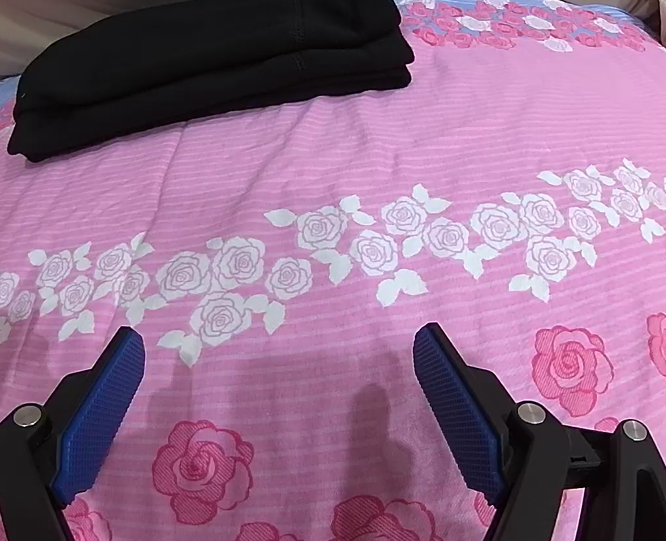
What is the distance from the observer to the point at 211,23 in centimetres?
26.6

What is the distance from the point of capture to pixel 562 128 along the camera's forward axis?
0.23 m

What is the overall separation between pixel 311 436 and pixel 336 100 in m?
0.22

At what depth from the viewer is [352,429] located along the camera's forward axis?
5.34 inches

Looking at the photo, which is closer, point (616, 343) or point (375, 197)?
point (616, 343)

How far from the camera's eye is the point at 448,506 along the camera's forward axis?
0.381 feet

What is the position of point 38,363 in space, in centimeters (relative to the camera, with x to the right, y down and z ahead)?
(-13.5, 4.8, 14.9)

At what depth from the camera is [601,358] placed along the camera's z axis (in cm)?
14.1

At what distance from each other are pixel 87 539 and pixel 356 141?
0.24m

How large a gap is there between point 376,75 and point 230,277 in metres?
0.18

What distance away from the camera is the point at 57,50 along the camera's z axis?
0.827ft

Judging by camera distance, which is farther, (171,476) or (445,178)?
(445,178)

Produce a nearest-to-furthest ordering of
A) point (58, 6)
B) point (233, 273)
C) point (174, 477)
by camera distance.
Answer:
1. point (174, 477)
2. point (233, 273)
3. point (58, 6)

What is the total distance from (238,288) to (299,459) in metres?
0.08

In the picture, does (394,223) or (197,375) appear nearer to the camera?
(197,375)

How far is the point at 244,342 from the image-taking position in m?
0.16

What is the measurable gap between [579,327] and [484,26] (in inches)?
13.38

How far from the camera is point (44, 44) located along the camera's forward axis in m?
0.39

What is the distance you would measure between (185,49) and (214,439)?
25.0cm

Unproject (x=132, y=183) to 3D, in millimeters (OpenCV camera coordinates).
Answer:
(-124, -52, 225)

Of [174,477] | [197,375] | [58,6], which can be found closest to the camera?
[174,477]

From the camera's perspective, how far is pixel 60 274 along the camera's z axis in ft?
0.60

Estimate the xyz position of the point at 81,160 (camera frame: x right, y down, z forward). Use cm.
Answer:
(-18.6, -7.9, 25.0)
